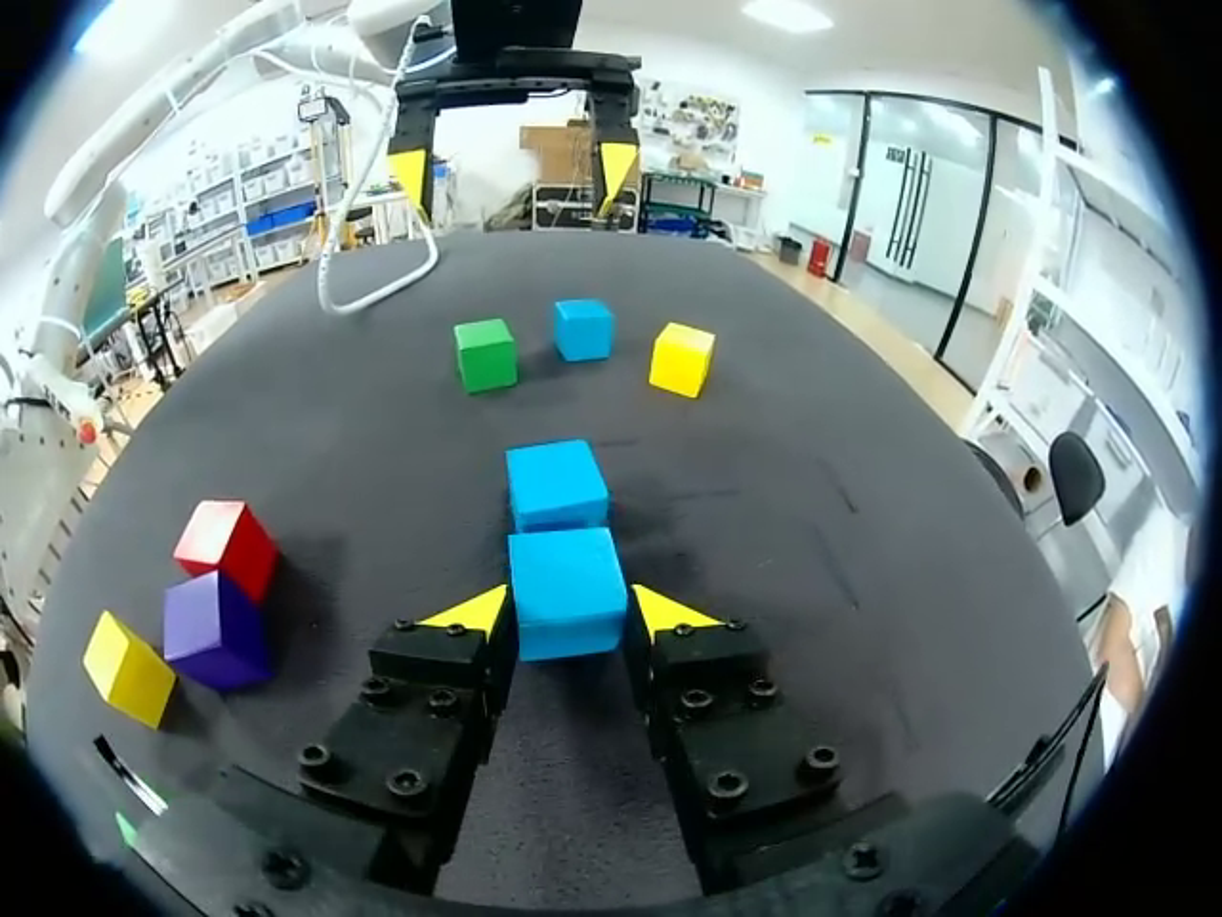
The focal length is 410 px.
What gripper opening do I need for the small solid blue cube near (583, 319) in centimetres?
Answer:
~3.6 centimetres
how wide would u say the yellow cube near (680, 348) is
Answer in centimetres.
Answer:
~3.4 centimetres
To pick up the green cube near (485, 344), how wide is it across in centimetres?
Answer:
~3.1 centimetres
Using depth, how far is the green cube near (485, 344) from the yellow cube near (680, 348) in centimetres?
Answer:
~10.6 centimetres
